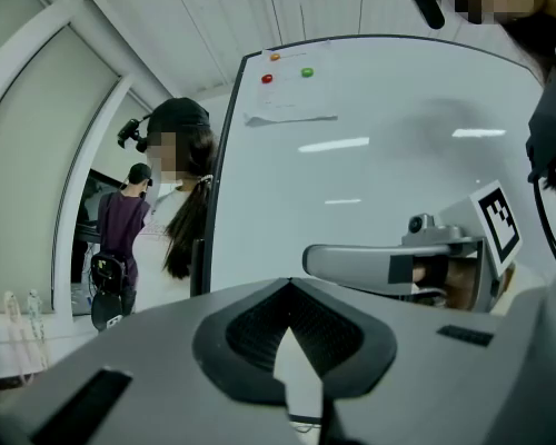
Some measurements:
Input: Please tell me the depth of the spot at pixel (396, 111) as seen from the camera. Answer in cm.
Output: 22.7
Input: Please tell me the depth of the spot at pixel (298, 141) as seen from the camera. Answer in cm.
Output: 28.0
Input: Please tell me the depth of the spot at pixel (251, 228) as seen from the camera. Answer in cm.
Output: 28.3
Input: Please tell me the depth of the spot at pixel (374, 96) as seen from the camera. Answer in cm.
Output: 24.4
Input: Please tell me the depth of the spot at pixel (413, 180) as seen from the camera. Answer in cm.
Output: 21.1
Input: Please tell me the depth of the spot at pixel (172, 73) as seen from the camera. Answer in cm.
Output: 121.1
